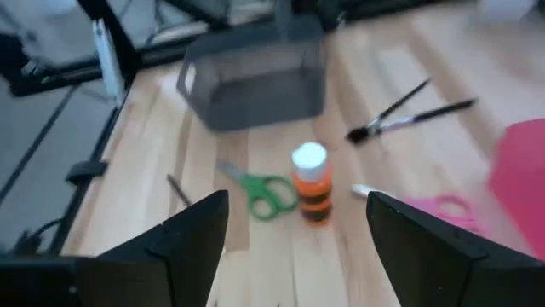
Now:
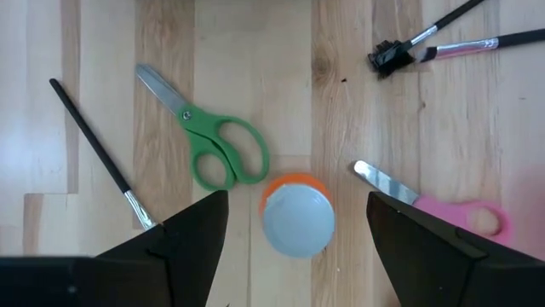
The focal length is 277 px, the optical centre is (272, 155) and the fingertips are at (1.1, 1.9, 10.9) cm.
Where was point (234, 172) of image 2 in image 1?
[277, 205]
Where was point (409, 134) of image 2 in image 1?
[382, 169]
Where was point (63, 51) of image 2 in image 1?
[175, 161]
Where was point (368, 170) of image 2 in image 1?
[361, 186]
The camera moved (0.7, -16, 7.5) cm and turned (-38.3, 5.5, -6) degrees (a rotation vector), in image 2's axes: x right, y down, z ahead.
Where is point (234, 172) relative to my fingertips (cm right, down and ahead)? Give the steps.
Match in image 1: (277, 205)
Lens distortion: small
With the camera's turn undone = (277, 205) rotated by (38.3, -5.5, 6) degrees = (253, 6)
Shift in y = 6 - 172 = -166 px
Pixels from centre = 6 - 155 = -149 px
Depth = (focal length * move down - pixels from centre * move ahead) / shift = (277 * (-16) - (-149) * 7.5) / (-166) = (-4432 - (-1117.5)) / (-166) = -3314.5 / (-166) = 20.0 cm
Right of the camera = (x - centre x) * depth / focal length = (234 - 272) * 20.0 / 277 = -2.7 cm
Down from the camera = (y - centre y) * depth / focal length = (172 - 155) * 20.0 / 277 = 1.2 cm
From the fingertips = (right, down, depth) - fingertips = (-2.7, 1.2, 20.0) - (1.1, 1.9, 10.9) = (-3.8, -0.7, 9.1) cm
Between the fingers? no
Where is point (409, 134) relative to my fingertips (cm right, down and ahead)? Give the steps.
Match in image 1: (382, 169)
Lens distortion: small
With the camera's turn undone = (382, 169) rotated by (38.3, -5.5, 6) degrees = (379, -24)
Shift in y = -24 - 134 = -158 px
Pixels from centre = -24 - 155 = -179 px
Depth = (focal length * move down - pixels from centre * move ahead) / shift = (277 * (-16) - (-179) * 7.5) / (-158) = (-4432 - (-1342.5)) / (-158) = -3089.5 / (-158) = 19.6 cm
Right of the camera = (x - centre x) * depth / focal length = (409 - 272) * 19.6 / 277 = 9.7 cm
Down from the camera = (y - centre y) * depth / focal length = (134 - 155) * 19.6 / 277 = -1.5 cm
From the fingertips = (right, down, depth) - fingertips = (9.7, -1.5, 19.6) - (1.1, 1.9, 10.9) = (8.6, -3.4, 8.7) cm
Between the fingers? no
